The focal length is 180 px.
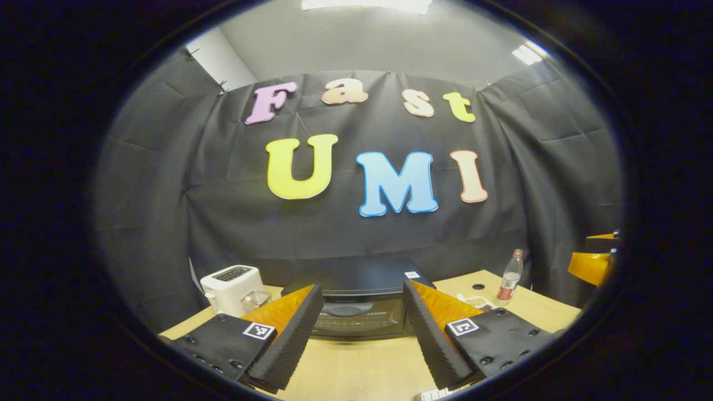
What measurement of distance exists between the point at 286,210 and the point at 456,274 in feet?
2.975

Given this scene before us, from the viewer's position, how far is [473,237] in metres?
0.766

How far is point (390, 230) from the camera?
30.69 inches

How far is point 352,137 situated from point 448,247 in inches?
30.83

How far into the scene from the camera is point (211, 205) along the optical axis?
718 millimetres

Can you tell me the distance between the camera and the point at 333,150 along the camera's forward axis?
2.723 feet

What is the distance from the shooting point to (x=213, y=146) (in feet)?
2.519

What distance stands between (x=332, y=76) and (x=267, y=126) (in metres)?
0.669

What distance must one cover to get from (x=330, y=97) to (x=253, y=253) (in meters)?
1.096

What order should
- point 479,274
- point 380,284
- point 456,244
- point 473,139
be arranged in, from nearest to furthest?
point 380,284
point 479,274
point 456,244
point 473,139

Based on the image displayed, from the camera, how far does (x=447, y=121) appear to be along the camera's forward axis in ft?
2.994

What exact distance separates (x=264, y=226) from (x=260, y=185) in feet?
0.738

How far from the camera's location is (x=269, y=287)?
690mm

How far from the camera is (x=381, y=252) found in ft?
2.516

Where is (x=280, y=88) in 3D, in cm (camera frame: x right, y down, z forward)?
(-54.3, -92.5, 92.3)

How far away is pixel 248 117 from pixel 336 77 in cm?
69.9

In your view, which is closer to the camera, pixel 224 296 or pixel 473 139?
pixel 224 296

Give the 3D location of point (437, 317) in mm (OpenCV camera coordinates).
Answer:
(49, 79, 80)

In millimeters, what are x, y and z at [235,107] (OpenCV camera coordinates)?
(-841, -752, 847)

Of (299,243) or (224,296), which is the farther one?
(299,243)

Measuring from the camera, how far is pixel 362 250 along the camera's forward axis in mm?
769

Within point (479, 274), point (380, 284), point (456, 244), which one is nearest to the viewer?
point (380, 284)

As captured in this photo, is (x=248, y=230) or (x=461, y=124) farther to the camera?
(x=461, y=124)
